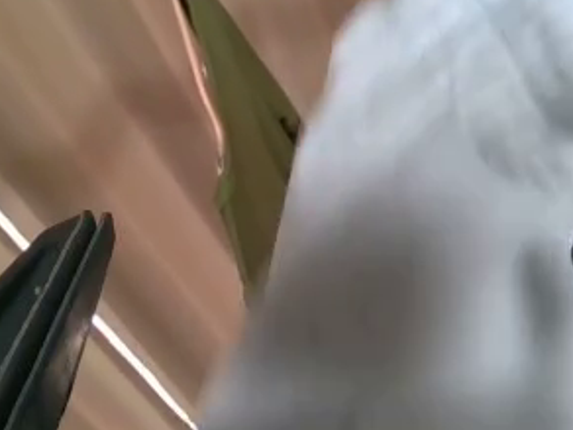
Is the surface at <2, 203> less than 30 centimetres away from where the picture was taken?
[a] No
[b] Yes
a
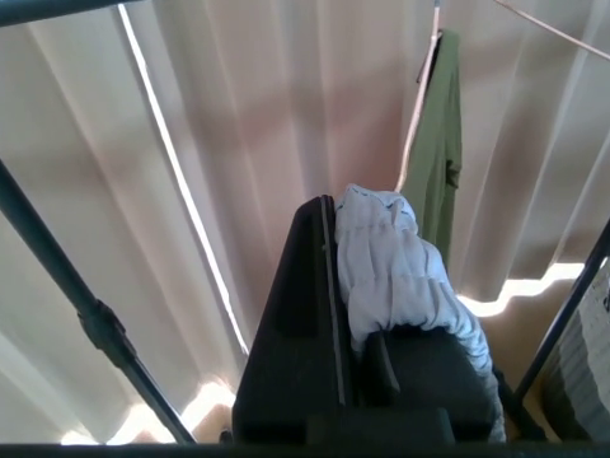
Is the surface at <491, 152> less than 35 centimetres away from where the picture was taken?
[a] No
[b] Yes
a
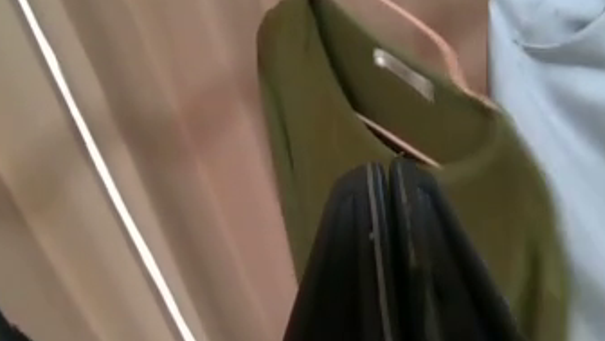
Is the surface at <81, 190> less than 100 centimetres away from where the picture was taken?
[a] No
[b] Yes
b
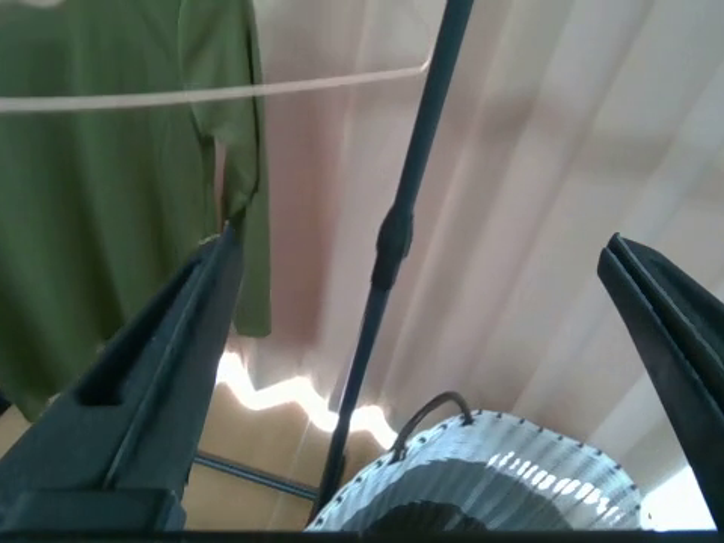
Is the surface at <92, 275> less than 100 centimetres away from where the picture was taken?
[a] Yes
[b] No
a
